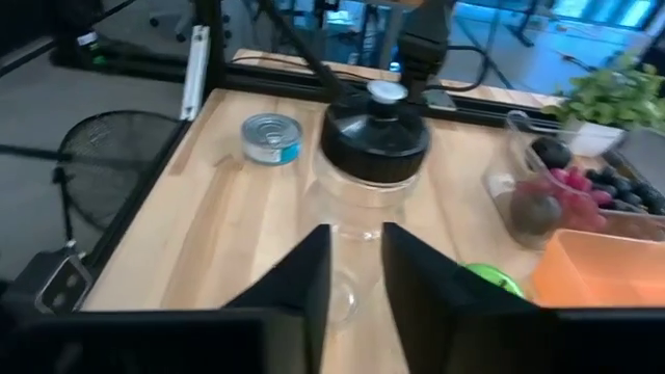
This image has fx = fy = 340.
Prompt: Going by the picture from the wrist, should the gripper shift up or shift down to point at the black ribbed lid? Answer in JSON.
Response: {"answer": "up"}

Prompt: hmm, the black ribbed lid... left of my hand or right? Answer in JSON.
Response: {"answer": "right"}

Prompt: Along the approach axis, how far is the black ribbed lid ahead of the jaws (millimetres)? A rough figure will do. Answer in JSON.
Response: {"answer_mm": 90}

